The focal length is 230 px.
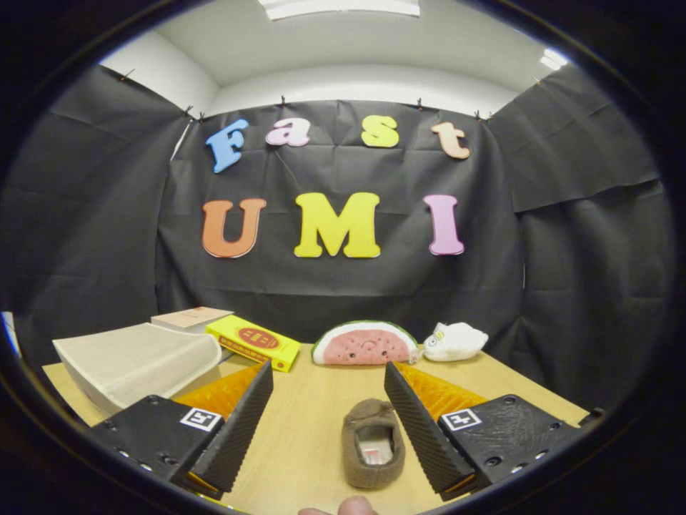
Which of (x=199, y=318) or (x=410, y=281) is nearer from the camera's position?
(x=199, y=318)

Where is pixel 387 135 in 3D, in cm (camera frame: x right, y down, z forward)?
(22.9, -70.6, 99.5)

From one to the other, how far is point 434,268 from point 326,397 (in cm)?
74.2

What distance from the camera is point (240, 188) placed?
99.9 centimetres

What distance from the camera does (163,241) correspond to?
91.8 centimetres

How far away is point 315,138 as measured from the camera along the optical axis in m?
1.00

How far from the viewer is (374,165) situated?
0.99 m

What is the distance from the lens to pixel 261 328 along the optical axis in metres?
0.69

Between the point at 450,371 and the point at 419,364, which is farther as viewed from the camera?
the point at 419,364

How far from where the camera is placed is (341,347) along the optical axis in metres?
0.59

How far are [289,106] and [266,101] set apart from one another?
18.8 cm

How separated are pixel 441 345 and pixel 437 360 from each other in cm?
6.1

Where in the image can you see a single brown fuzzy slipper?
(373, 443)

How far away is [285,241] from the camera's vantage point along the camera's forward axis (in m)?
0.97

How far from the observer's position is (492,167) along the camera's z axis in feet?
3.00

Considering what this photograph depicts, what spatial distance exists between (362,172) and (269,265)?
0.64m

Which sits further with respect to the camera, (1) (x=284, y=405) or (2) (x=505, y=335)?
(2) (x=505, y=335)

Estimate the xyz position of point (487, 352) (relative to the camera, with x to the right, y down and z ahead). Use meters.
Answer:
(0.718, 0.535, 0.874)
